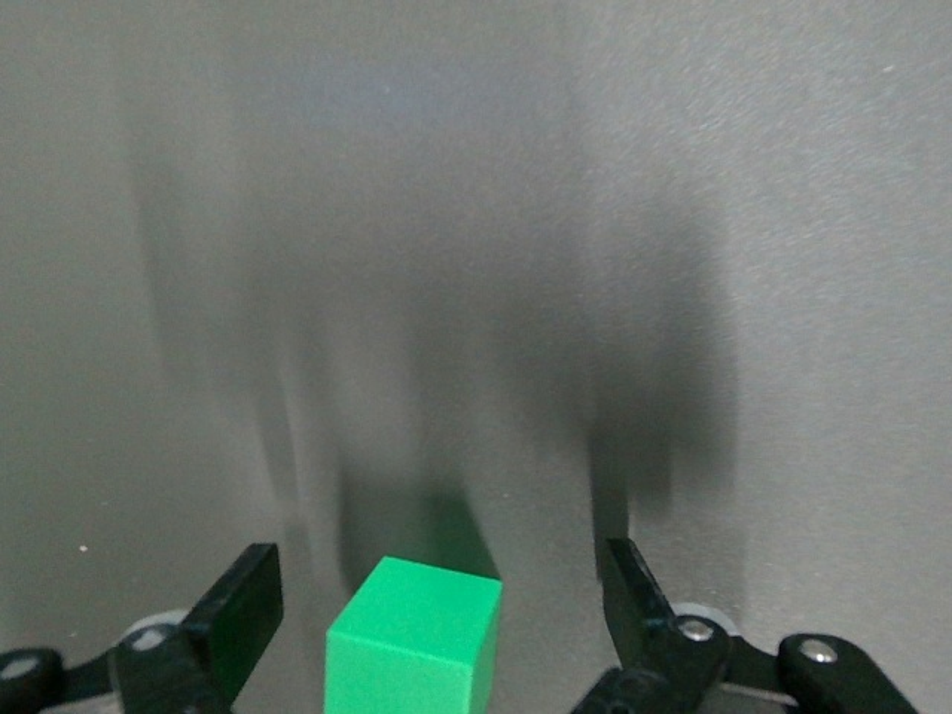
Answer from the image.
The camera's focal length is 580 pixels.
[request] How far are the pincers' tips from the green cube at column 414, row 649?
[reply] Around 3.7 cm, I'd say.
